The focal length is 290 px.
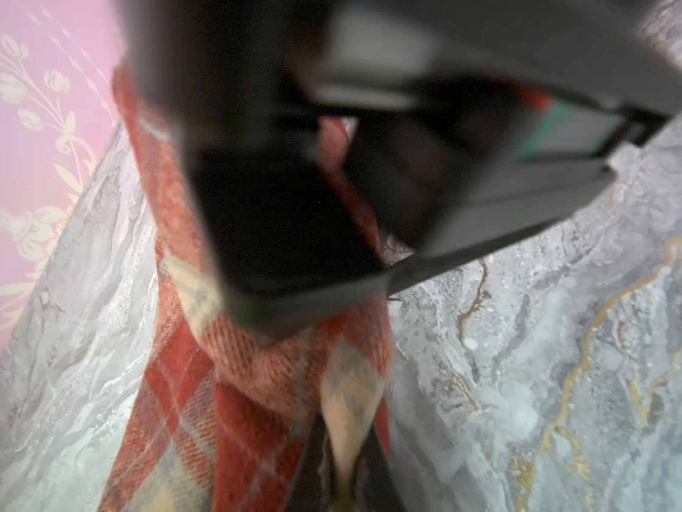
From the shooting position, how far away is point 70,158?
35.9cm

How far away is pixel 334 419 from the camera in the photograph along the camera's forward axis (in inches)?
3.03

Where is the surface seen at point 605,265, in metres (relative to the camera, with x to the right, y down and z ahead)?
(0.106, 0.003, 0.115)

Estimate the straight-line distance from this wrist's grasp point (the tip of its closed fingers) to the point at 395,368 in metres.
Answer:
0.048

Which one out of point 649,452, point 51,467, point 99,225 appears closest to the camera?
point 649,452

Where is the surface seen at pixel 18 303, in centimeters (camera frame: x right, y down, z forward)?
(-36.8, 5.0, 33.1)

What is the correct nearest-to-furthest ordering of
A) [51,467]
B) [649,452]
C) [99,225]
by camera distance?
1. [649,452]
2. [51,467]
3. [99,225]

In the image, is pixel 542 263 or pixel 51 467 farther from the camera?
pixel 51 467

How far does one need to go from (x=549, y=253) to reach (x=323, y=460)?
119 mm

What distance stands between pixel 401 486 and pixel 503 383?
5.9 centimetres

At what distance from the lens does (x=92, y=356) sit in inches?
9.67

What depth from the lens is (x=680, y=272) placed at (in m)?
0.104

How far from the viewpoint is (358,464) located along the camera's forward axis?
0.227 ft

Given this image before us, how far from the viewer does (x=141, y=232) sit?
0.273m

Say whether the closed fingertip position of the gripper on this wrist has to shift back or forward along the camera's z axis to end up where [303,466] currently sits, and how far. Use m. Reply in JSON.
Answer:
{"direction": "back", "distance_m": 0.028}

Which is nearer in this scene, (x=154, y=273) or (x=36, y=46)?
(x=154, y=273)

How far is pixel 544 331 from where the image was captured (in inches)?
4.60

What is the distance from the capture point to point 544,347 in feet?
0.378

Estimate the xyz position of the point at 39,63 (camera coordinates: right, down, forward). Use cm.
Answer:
(-34.7, -20.8, 32.9)

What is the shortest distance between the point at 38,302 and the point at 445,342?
42.6 centimetres

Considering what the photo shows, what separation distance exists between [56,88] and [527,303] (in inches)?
20.37

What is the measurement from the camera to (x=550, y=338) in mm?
115

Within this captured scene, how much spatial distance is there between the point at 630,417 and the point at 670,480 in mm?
17

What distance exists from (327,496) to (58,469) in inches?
11.12

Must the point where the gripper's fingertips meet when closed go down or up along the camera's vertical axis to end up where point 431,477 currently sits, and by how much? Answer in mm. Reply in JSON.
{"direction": "down", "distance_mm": 36}

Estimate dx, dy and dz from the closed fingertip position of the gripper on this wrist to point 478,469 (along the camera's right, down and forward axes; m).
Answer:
(0.053, 0.029, 0.017)
